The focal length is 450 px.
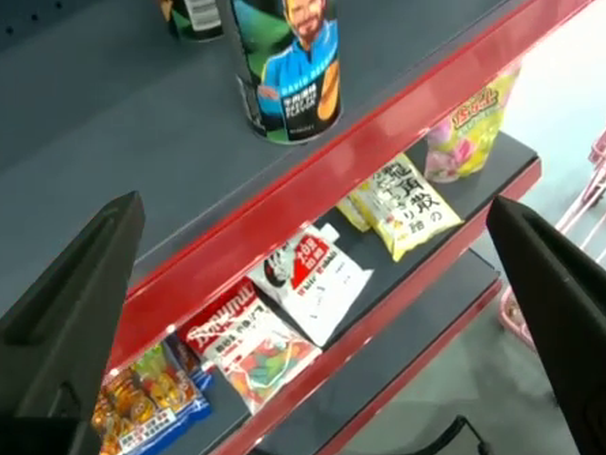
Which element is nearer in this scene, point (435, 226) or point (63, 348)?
point (63, 348)

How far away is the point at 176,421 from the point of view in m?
0.579

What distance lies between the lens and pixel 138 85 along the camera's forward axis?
0.348 m

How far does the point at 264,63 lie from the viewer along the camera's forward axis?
0.235 m

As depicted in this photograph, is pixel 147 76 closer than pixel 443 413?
Yes

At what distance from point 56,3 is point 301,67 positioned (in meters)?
0.307

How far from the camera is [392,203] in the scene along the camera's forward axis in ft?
2.381

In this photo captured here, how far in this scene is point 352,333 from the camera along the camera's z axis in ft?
2.159

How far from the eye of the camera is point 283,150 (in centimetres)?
28.6

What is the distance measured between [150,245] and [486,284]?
971mm

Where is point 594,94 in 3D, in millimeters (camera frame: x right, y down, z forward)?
(965, -440, 1514)

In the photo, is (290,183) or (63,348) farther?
(290,183)

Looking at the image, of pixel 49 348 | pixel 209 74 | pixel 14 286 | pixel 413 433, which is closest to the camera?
pixel 49 348

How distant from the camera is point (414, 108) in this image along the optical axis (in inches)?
12.59

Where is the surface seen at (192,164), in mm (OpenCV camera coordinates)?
(-72, -41, 291)

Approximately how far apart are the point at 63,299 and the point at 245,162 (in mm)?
206

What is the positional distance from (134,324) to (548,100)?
64.21 inches

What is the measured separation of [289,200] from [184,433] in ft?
1.476

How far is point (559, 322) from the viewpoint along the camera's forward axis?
0.094 meters

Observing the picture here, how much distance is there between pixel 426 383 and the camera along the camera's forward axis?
1.102 m

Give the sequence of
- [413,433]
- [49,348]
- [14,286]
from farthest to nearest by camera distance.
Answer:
1. [413,433]
2. [14,286]
3. [49,348]

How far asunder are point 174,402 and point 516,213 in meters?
0.575

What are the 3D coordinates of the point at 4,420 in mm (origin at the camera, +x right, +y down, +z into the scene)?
(-44, 28, 64)
